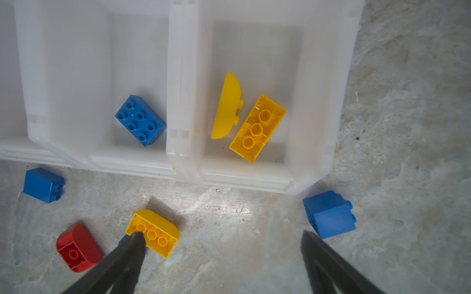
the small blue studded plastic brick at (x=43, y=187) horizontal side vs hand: left
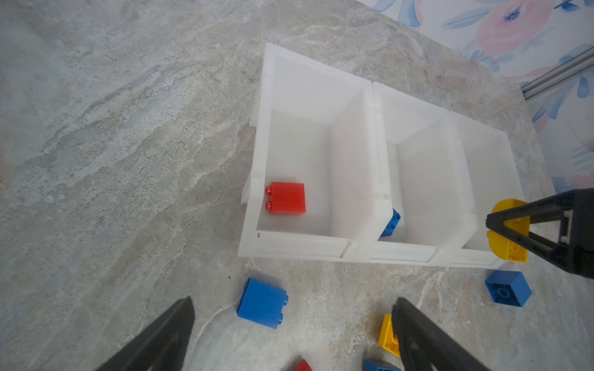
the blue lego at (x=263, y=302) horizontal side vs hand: left
